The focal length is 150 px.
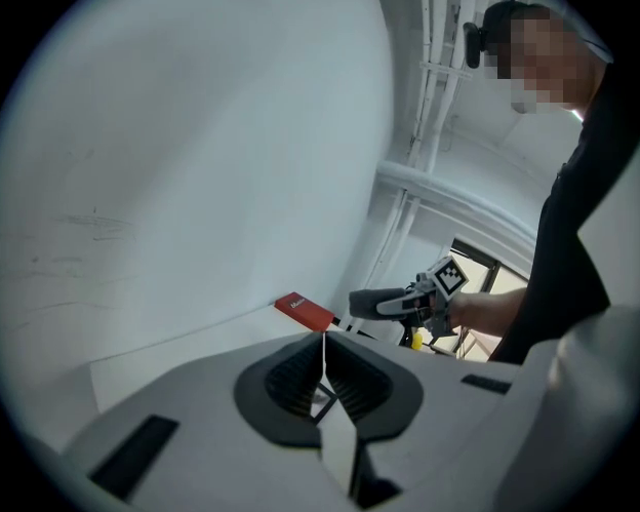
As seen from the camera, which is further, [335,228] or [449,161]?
[449,161]

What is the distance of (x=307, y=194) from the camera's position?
61.2cm

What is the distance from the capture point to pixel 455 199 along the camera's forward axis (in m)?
1.183

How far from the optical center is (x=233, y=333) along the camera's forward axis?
425 millimetres

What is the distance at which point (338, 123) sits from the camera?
0.573 m

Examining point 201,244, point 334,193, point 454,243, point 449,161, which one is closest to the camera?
point 201,244

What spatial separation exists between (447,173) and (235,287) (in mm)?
2284

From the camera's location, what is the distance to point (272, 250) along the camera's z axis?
56.3 cm

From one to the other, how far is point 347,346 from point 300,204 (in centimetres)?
58.5

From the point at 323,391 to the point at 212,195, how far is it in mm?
559

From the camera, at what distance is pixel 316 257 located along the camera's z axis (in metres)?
0.985

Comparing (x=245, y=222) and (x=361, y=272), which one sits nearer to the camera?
(x=245, y=222)

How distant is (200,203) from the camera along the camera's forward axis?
27.4cm

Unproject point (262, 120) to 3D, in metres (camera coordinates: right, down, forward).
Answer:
(-0.146, -0.338, 0.300)

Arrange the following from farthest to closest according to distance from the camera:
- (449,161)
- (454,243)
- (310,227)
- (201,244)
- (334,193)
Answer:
1. (454,243)
2. (449,161)
3. (334,193)
4. (310,227)
5. (201,244)

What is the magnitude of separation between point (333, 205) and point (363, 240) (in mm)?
1151

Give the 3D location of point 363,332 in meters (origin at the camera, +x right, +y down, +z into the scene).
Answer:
(0.596, 1.060, 1.945)

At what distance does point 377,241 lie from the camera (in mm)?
1880

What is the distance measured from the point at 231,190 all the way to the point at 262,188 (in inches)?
3.93

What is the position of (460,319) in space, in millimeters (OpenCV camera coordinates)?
(281, 128, 232)

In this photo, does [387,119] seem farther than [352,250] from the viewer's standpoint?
No

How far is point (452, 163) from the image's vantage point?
4.433 feet

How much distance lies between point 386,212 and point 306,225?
1516mm
